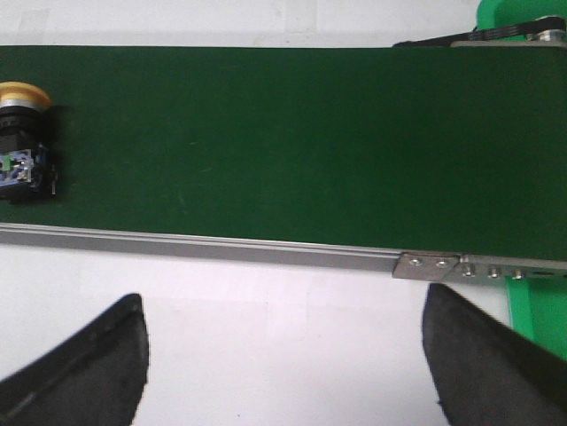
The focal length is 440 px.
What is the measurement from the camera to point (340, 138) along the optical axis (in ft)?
0.971

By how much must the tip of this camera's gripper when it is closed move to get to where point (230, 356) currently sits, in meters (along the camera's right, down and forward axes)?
(-0.040, 0.081, 0.207)

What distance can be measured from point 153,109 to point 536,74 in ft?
0.872

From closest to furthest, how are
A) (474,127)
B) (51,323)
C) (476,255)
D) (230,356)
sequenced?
(476,255) → (474,127) → (230,356) → (51,323)

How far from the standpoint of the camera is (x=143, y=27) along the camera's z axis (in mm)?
435

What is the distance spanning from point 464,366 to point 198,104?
10.53 inches

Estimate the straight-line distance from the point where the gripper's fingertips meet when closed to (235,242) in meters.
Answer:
0.173

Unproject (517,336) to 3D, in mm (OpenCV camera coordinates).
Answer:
(46, 26, 85)

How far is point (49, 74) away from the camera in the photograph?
0.342m

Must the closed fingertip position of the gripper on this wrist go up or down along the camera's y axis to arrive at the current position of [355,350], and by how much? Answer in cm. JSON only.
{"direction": "down", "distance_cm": 7.4}

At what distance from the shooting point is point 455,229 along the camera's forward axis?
26.6 centimetres

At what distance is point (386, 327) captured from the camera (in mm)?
318

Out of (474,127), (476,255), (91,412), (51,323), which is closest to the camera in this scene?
(91,412)

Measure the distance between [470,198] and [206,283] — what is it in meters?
0.201

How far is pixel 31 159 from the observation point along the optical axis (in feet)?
0.962

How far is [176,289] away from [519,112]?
10.86 inches

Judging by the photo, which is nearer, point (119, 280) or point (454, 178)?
point (454, 178)

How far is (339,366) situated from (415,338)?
57 mm

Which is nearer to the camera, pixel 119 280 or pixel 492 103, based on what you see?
pixel 492 103

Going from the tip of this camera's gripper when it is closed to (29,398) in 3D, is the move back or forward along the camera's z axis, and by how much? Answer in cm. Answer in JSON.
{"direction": "back", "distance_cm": 4.8}

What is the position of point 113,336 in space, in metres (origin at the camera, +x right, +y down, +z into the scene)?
(-0.035, 0.028, 0.093)

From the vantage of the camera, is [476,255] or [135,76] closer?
[476,255]

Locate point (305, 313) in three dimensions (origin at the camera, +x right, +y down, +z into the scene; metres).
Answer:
(0.018, 0.083, 0.327)

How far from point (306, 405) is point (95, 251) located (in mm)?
207

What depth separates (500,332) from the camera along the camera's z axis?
87 millimetres

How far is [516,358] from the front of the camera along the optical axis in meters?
0.077

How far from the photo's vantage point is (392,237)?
0.882 ft
